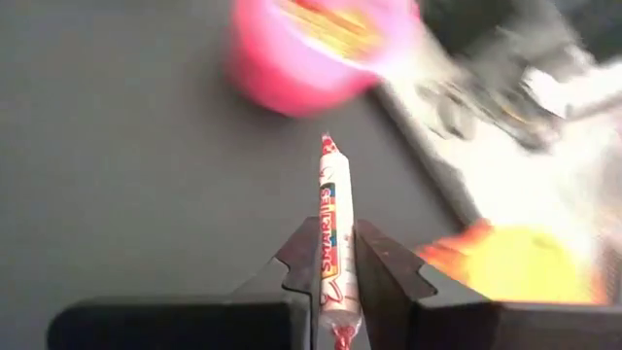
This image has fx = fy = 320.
> How far is the fingertip position from the pale stick candy at x=331, y=243?
1.1cm.
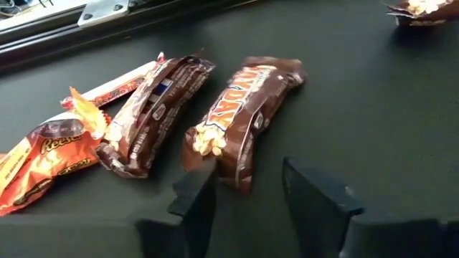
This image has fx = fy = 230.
> How far is the fingertip position from the brown crinkled-wrapper candy bar at x=240, y=115?
2.7cm.
